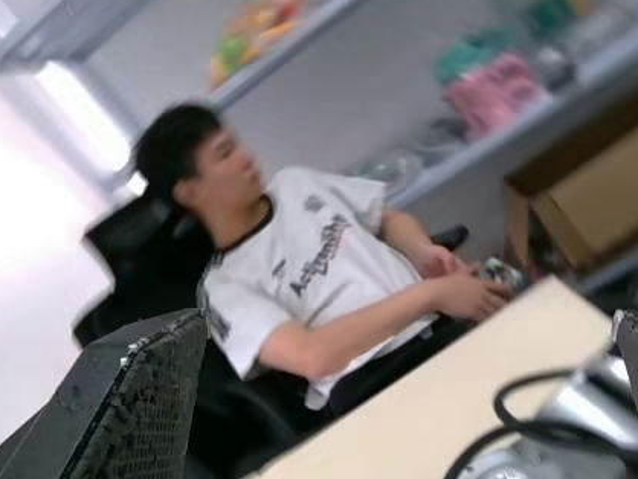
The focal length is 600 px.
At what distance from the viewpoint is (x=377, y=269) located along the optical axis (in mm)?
1150

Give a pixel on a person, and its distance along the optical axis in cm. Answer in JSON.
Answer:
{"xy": [298, 267], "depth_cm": 116.0}

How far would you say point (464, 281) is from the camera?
100.7 cm

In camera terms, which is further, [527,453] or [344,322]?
[344,322]

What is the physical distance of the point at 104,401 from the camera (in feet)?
0.22

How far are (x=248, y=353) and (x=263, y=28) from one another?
731 mm

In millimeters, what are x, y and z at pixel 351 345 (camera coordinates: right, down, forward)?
(56, 181, 1011)

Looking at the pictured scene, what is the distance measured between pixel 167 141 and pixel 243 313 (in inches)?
14.04

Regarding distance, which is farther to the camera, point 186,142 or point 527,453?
point 186,142

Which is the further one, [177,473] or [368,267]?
[368,267]

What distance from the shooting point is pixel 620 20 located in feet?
4.58

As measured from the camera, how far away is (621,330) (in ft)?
0.33

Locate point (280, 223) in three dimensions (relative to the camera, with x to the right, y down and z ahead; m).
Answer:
(-0.077, -0.030, 1.226)

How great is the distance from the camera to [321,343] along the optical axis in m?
1.03

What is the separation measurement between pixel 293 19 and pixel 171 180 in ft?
1.61

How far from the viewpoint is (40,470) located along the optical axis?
0.197ft

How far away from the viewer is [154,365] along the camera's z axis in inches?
3.11

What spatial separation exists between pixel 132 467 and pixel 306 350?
38.57 inches
